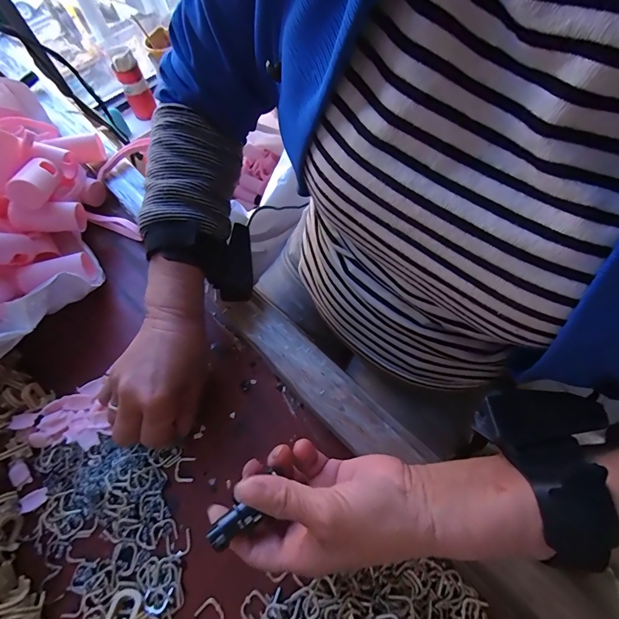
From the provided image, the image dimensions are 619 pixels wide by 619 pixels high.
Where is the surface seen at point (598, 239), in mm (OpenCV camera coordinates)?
(117, -28, 139)

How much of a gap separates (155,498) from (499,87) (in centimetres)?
34.8

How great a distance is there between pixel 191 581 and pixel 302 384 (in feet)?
0.544

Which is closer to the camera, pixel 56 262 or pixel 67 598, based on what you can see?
pixel 67 598

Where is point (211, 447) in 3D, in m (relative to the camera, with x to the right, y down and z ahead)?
(-0.085, 0.120, 0.300)

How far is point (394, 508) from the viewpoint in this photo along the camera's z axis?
18.4cm

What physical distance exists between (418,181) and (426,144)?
16 mm

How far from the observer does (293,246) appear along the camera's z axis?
0.461 m

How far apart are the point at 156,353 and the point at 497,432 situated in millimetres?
237

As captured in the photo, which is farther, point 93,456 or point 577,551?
point 93,456

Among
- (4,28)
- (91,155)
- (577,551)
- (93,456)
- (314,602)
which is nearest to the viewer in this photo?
(577,551)

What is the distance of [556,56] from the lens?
0.124m

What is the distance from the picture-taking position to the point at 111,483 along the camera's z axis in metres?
0.281

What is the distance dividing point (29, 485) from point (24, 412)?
2.44 inches

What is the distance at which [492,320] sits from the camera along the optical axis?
0.188 metres

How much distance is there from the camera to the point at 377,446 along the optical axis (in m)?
0.273

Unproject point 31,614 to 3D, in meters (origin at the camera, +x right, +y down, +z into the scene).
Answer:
(-0.196, 0.215, 0.243)

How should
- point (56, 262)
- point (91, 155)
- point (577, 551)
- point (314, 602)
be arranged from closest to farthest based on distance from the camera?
point (577, 551) → point (314, 602) → point (56, 262) → point (91, 155)

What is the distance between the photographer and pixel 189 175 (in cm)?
28.0

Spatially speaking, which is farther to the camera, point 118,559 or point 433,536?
point 118,559

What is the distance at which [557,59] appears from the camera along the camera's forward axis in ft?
0.407

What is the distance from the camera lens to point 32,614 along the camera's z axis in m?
0.244

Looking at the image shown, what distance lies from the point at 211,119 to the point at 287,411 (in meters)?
0.256
